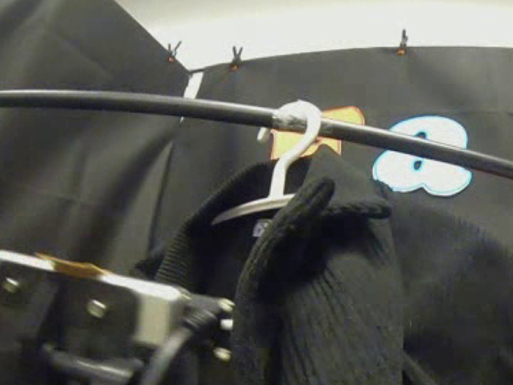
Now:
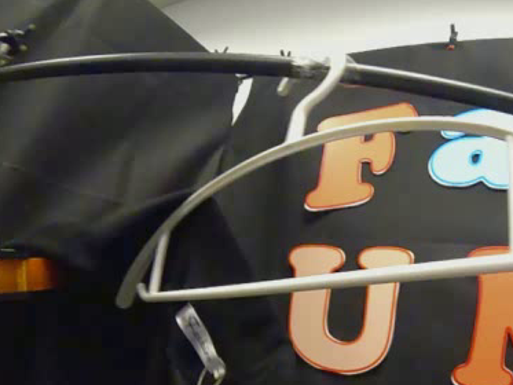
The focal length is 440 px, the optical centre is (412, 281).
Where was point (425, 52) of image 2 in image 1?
[375, 57]
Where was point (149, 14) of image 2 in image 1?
[107, 10]
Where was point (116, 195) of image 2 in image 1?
[70, 194]
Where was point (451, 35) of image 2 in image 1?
[402, 40]
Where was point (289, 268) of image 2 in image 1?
hidden
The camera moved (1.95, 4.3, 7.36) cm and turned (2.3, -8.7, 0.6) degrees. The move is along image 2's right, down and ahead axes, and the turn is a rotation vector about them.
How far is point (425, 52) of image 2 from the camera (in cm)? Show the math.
Match in image 1: (375, 57)
Lens distortion: too large to triangulate
Depth by eye ≈ 112.4 cm
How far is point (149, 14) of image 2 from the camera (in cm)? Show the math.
Match in image 1: (107, 10)
Lens distortion: too large to triangulate
Depth by eye ≈ 91.0 cm
